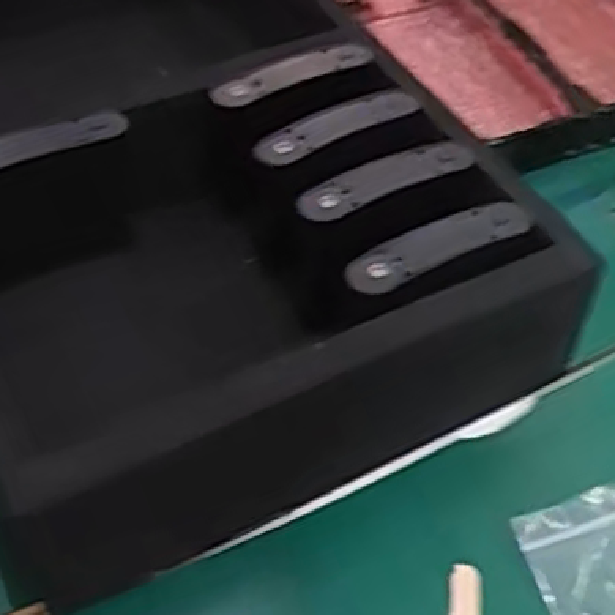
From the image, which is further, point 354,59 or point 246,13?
point 246,13

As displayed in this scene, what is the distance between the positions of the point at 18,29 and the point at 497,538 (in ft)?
2.162

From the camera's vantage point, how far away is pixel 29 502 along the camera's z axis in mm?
458

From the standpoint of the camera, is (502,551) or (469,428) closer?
(502,551)

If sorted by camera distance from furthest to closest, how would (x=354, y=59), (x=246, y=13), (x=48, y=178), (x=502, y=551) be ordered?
(x=246, y=13)
(x=354, y=59)
(x=48, y=178)
(x=502, y=551)

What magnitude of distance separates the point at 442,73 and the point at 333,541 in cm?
52.1

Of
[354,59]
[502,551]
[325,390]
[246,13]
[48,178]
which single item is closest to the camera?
[325,390]

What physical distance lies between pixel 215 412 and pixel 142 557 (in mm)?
127

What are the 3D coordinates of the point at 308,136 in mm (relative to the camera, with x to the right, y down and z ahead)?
(1, -116, 642)

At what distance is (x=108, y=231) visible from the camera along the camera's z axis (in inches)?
26.72

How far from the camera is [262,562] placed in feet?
1.840

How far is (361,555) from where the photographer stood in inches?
22.15

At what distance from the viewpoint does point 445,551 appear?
0.565m

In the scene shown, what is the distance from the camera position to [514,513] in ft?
1.894

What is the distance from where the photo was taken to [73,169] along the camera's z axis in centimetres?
63.5

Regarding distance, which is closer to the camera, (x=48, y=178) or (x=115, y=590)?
(x=115, y=590)

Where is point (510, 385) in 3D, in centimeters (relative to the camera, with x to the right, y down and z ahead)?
(13.4, 5.2, 63.0)

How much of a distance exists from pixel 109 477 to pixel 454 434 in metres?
0.250

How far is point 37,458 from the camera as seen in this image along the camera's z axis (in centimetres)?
46.8

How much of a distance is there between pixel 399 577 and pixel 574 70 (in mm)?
554

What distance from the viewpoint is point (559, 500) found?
582mm

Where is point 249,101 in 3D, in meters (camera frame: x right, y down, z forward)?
(-0.041, -0.146, 0.673)

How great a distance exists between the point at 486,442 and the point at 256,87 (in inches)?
11.57
